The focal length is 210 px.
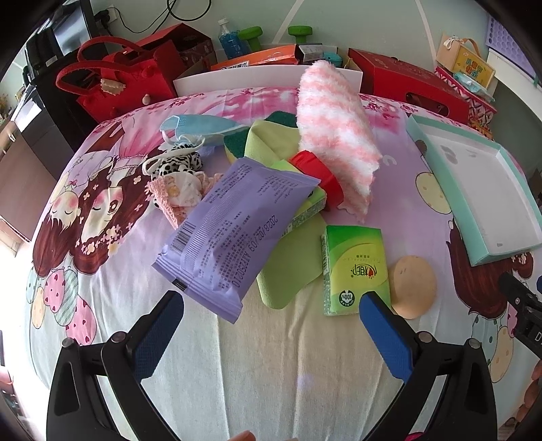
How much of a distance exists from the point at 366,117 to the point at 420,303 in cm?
15.7

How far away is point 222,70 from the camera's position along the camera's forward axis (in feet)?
1.078

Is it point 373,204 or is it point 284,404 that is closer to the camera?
point 284,404

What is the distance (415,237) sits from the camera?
0.164 m

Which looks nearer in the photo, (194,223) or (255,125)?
(194,223)

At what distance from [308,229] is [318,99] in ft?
0.358

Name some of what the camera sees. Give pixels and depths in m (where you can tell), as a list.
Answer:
- red bag (115, 81)
- blue face mask (196, 127): 0.201 m
- pink-and-white fluffy towel (335, 132): 0.146 m
- purple wipes pack (234, 234): 0.107 m
- green cloth (288, 268): 0.145 m
- green tissue pack (354, 268): 0.134 m

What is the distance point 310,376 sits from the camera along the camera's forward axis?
121 mm

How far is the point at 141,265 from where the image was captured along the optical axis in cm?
16.9

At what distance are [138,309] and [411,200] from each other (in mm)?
291

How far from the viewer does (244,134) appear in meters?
0.204

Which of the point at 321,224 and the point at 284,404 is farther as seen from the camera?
the point at 321,224

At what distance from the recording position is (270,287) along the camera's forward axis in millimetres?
137

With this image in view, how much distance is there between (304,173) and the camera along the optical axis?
14.5 centimetres

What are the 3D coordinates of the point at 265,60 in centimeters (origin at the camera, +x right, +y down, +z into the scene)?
(-0.9, -35.5, 32.0)

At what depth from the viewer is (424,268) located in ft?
0.443

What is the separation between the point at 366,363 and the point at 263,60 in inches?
19.79

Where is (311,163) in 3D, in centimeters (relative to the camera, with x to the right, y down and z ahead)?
(3.1, -5.2, 14.6)
